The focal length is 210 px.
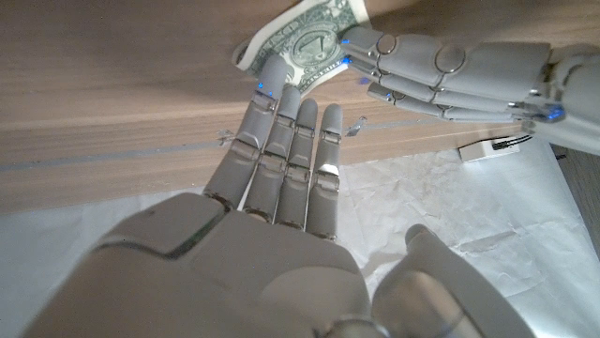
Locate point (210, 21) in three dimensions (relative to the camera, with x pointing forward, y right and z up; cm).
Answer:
(9.9, -4.4, 6.8)

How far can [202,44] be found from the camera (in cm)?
11.0

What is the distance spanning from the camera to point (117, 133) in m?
0.181

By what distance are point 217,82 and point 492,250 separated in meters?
0.701

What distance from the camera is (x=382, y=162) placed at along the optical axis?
22.59 inches

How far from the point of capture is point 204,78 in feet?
0.444

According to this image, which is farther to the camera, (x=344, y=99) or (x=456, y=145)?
(x=456, y=145)

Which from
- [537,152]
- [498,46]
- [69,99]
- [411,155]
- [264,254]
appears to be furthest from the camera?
[537,152]

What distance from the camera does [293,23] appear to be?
109mm

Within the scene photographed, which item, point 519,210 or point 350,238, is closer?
point 350,238

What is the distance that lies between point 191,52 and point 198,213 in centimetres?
9.3

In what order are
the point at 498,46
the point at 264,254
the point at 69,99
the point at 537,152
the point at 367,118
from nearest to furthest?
the point at 264,254, the point at 498,46, the point at 69,99, the point at 367,118, the point at 537,152

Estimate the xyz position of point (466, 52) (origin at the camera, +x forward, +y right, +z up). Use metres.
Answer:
(0.100, 0.078, 0.055)

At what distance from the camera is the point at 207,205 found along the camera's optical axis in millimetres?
69

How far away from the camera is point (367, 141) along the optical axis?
14.50 inches

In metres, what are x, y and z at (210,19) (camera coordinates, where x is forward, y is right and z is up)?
(0.098, -0.044, 0.068)

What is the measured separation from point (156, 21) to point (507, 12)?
199mm

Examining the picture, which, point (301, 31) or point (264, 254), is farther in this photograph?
point (301, 31)

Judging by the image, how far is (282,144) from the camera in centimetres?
11.1

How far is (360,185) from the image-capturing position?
1.774 feet

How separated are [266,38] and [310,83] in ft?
0.160

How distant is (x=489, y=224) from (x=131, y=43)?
0.762 meters

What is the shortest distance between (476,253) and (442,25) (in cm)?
57.3
